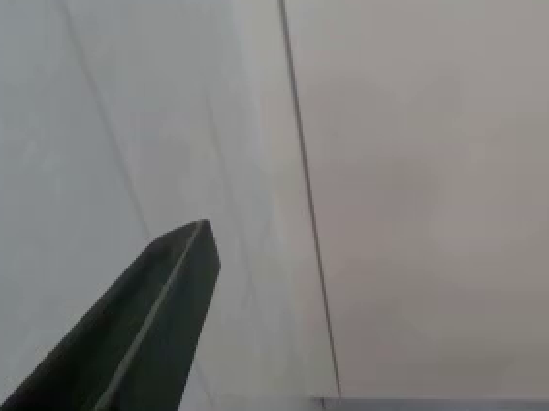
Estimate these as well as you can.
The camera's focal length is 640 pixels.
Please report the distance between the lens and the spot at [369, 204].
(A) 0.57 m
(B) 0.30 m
(A) 0.57 m
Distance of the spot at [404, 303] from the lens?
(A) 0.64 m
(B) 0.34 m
(A) 0.64 m
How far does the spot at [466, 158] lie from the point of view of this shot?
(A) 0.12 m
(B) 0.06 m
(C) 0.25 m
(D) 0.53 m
(D) 0.53 m
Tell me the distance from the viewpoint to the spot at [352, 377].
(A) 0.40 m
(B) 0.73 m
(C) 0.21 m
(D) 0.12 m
(B) 0.73 m
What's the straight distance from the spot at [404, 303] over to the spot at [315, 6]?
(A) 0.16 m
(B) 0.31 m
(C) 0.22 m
(B) 0.31 m
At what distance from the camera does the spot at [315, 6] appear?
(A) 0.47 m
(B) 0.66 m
(A) 0.47 m
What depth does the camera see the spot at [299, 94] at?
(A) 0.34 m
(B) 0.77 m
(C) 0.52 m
(C) 0.52 m
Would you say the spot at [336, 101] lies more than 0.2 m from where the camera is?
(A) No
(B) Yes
(B) Yes
